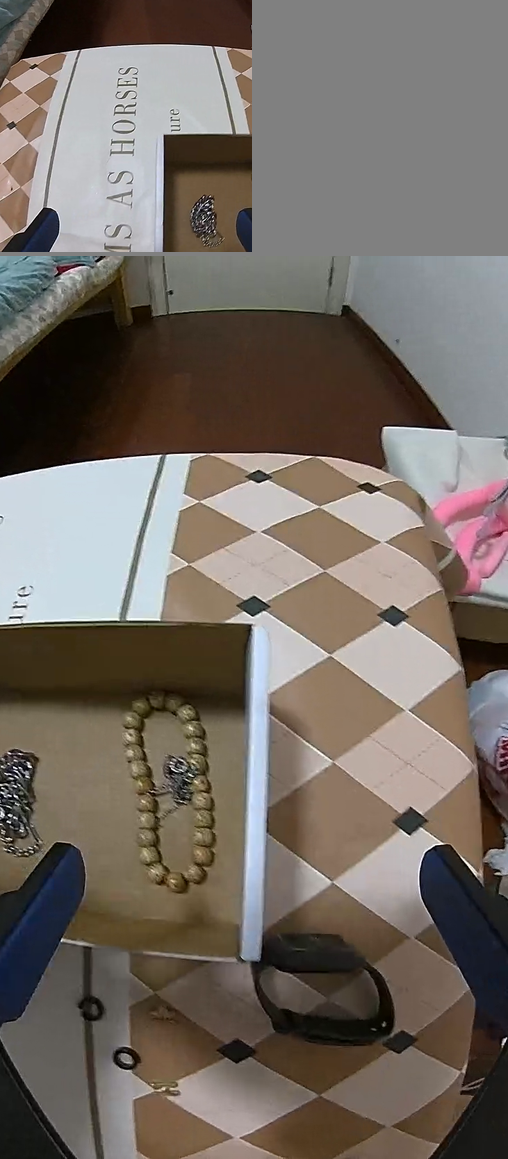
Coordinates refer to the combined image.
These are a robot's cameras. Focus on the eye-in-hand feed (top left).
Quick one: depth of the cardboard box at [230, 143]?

That's 18.3 centimeters.

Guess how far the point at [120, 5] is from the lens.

Roughly 126.0 centimeters from the viewpoint.

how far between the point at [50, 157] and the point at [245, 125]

The distance is about 25.0 centimeters.

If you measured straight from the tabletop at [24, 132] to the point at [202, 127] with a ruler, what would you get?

That's roughly 23.8 centimeters.

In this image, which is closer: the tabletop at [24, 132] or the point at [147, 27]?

Looks like the tabletop at [24, 132].

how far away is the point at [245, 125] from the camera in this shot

Around 25.0 centimeters.

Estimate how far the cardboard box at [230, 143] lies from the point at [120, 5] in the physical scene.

Best guess: 134.6 centimeters.

